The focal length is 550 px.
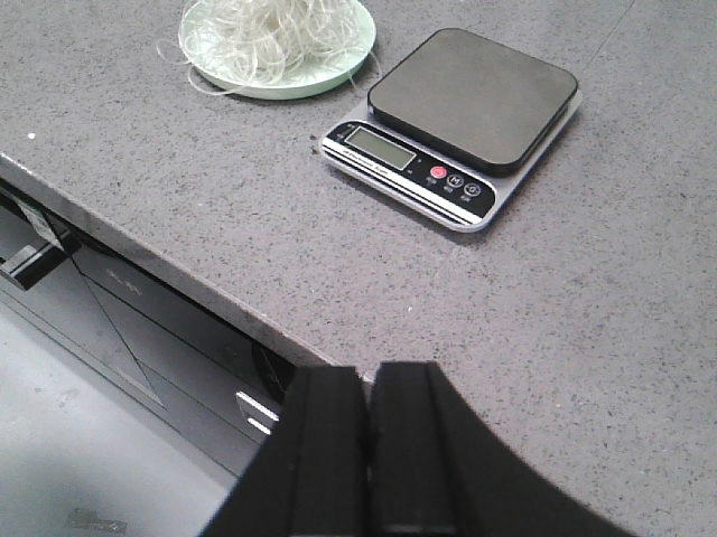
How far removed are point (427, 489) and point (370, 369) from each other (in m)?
0.27

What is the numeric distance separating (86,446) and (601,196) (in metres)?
1.06

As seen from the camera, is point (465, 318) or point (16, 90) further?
point (16, 90)

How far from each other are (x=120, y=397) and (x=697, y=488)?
1092 mm

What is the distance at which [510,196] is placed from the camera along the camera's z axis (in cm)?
41.0

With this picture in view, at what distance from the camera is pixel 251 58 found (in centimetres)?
48.2

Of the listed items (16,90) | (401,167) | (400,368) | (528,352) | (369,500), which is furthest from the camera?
(16,90)

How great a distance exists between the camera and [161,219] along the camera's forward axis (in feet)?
1.33

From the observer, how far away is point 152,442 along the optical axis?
109.7 cm

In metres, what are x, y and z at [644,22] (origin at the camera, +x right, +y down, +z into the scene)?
(0.309, -0.249, 0.595)

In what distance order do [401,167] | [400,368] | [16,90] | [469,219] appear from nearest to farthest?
[400,368] < [469,219] < [401,167] < [16,90]

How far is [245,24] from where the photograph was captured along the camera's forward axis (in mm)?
470

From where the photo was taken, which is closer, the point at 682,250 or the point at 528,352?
the point at 528,352

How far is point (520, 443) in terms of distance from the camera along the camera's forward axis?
0.32 meters

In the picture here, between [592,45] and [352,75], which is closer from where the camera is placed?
[352,75]

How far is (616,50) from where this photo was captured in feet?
1.84

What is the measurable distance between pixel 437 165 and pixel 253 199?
14.2 centimetres

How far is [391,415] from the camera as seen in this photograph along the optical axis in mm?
93

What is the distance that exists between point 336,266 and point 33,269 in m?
0.44

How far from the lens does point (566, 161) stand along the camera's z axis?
459mm

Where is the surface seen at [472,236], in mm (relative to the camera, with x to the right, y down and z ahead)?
(86, -14, 406)

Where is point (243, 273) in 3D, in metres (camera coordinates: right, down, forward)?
(-0.076, 0.012, 0.379)

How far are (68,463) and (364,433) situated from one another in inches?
46.48
